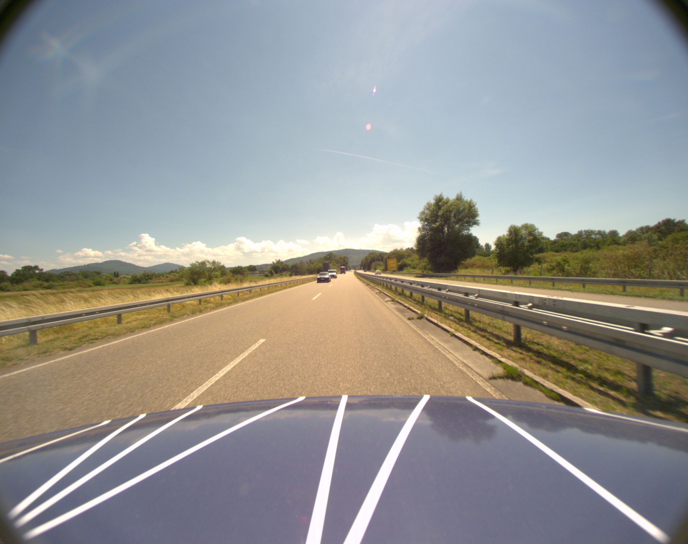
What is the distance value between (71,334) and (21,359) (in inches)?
124

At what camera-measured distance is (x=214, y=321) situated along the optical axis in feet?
28.6

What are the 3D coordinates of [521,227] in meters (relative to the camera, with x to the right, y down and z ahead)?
(36.13, -9.62, 49.43)

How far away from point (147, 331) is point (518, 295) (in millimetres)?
17216

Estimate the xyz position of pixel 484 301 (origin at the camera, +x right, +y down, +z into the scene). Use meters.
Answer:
(3.22, 0.61, 5.57)

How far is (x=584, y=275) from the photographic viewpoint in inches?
1025

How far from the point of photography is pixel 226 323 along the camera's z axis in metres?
8.33

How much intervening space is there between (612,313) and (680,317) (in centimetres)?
141

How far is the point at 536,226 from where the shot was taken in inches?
1972

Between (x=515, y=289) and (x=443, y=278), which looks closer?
(x=515, y=289)

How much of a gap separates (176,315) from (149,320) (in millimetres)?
1280

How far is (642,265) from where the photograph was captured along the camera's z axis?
1877 cm

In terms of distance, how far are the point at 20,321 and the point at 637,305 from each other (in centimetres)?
2109

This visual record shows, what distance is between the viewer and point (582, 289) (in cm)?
1376

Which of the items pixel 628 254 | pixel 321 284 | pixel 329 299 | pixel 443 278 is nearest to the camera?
pixel 329 299

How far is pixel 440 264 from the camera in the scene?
42.0 metres

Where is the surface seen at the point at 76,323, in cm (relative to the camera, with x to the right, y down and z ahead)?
(-687, 124, 617)

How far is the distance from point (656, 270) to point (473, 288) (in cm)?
1235

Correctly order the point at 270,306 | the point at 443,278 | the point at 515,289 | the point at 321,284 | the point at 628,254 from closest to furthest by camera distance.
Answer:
the point at 270,306 → the point at 515,289 → the point at 628,254 → the point at 321,284 → the point at 443,278

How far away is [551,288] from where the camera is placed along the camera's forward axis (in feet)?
54.3

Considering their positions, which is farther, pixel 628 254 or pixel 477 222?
pixel 477 222

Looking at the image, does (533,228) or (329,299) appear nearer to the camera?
(329,299)

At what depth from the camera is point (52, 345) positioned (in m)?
5.71
